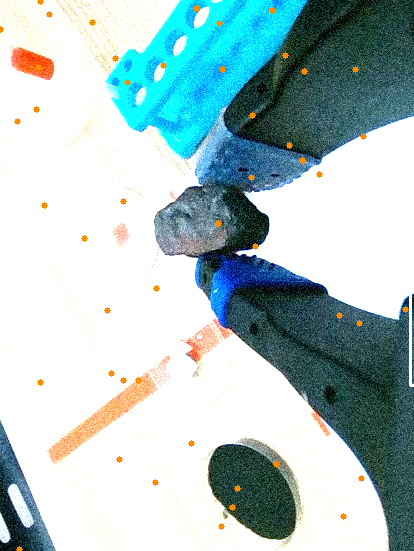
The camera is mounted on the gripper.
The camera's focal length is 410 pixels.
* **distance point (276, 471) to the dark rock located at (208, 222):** 252 millimetres
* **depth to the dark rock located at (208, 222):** 140 millimetres
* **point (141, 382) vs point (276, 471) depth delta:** 75 millimetres
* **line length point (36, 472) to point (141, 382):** 217 millimetres
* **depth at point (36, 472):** 489 millimetres
